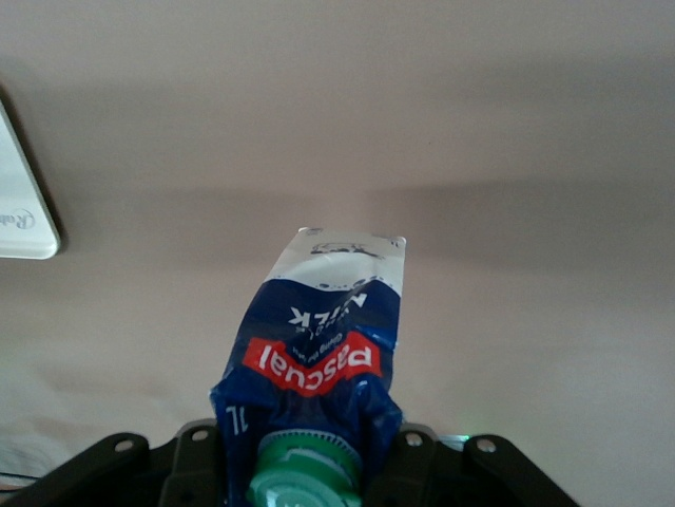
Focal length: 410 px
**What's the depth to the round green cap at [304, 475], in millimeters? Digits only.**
95

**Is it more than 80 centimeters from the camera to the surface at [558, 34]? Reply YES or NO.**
NO

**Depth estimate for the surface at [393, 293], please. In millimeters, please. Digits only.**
153

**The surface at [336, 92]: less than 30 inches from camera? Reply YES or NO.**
YES

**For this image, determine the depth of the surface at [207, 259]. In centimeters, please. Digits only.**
49.1

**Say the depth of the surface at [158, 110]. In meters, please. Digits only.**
0.397

